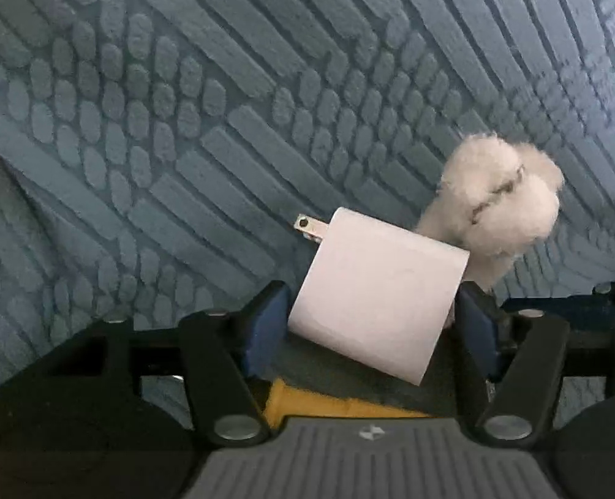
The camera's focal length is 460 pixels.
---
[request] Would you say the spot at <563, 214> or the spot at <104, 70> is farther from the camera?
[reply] the spot at <563, 214>
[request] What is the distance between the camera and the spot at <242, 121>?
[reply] 0.138 m
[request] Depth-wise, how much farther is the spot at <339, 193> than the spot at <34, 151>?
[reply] 0.047 m
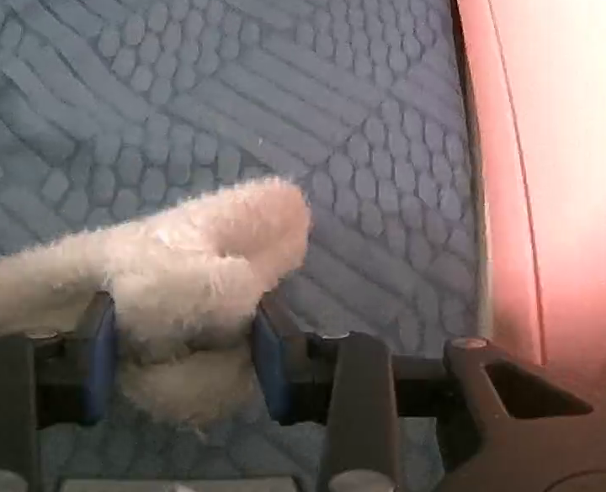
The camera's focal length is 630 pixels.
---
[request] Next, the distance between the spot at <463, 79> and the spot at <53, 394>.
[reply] 0.252 m
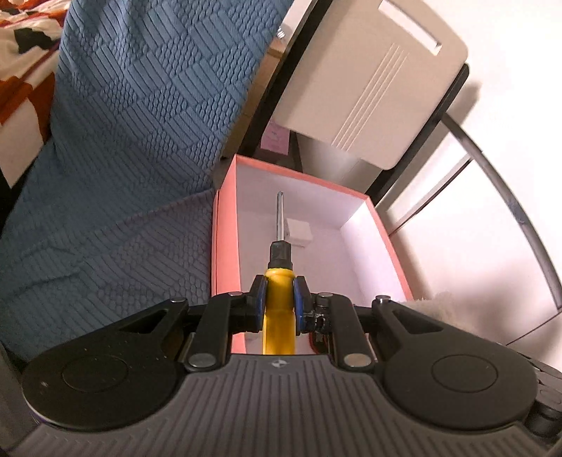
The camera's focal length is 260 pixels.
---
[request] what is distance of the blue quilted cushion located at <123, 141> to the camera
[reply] 0.397 m
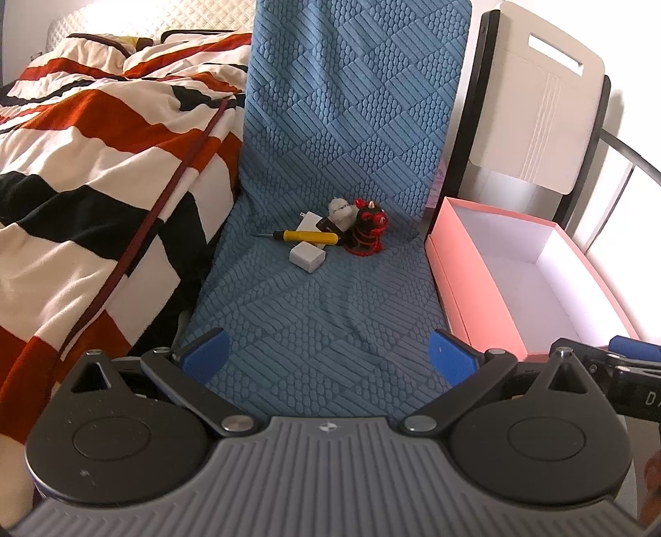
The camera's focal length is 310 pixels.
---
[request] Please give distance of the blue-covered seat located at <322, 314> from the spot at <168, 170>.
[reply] 0.296 m
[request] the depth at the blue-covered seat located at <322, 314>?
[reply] 0.438 m
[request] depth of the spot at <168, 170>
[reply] 0.369 m
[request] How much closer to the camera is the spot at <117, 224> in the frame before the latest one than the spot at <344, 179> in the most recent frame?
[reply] 0.188 m
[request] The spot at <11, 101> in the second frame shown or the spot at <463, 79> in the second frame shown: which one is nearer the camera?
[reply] the spot at <11, 101> in the second frame shown
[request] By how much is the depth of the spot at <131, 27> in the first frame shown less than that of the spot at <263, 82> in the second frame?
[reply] 0.161 m
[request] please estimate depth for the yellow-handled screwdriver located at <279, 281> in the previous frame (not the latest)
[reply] 0.136 m
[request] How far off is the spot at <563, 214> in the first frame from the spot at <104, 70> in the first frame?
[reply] 0.204 m
